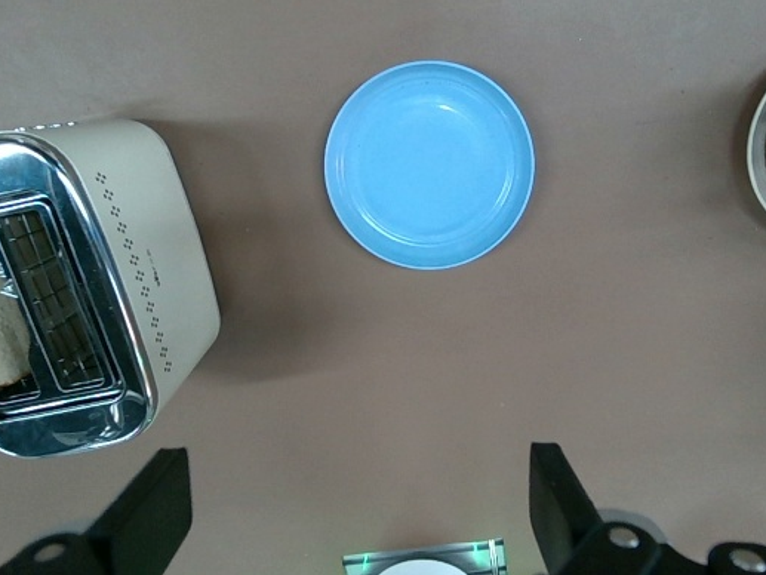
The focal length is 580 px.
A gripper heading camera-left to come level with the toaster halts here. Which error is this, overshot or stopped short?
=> stopped short
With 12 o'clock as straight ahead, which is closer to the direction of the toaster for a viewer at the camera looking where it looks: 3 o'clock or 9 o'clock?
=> 9 o'clock
